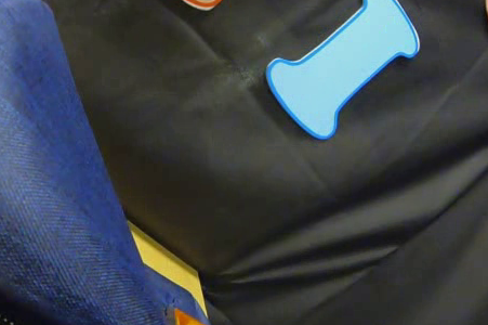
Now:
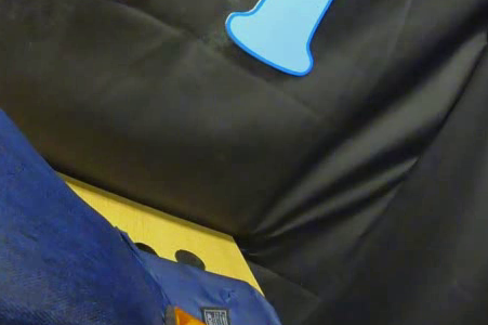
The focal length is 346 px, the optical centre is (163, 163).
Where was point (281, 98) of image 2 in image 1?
[293, 155]
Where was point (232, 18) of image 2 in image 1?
[275, 63]
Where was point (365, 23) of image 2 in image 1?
[399, 103]
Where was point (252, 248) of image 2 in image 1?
[213, 288]
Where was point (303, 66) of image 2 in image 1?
[325, 130]
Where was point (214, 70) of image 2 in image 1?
[240, 108]
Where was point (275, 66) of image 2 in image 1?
[298, 122]
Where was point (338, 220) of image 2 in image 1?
[301, 285]
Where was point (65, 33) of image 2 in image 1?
[110, 26]
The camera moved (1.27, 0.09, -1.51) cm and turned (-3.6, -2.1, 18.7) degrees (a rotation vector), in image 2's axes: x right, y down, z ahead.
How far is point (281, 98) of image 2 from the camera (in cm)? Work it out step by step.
In image 1: (293, 155)
Lens distortion: too large to triangulate
Estimated depth ≈ 53.6 cm
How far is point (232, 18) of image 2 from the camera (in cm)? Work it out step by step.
In image 1: (275, 63)
Lens distortion: too large to triangulate
Estimated depth ≈ 46.3 cm
